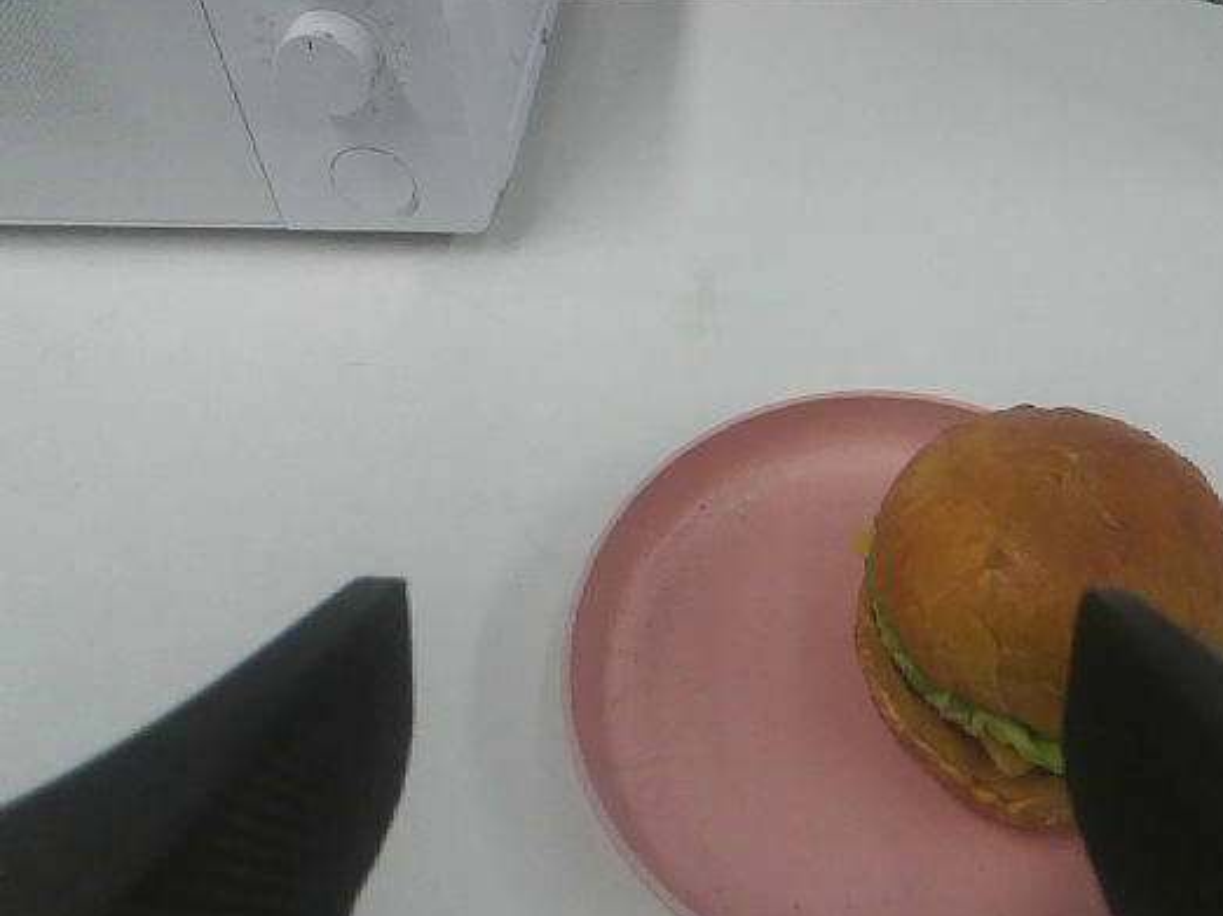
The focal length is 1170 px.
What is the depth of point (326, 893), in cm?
9.7
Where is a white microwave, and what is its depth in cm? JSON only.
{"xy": [263, 33], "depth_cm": 45.8}
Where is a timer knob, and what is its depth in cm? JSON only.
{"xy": [324, 64], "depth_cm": 44.8}
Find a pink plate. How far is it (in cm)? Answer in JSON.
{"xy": [746, 776], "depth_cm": 36.3}
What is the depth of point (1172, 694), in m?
0.098
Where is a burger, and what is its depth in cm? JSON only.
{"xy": [1027, 507], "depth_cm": 31.8}
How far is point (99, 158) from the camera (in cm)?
50.6
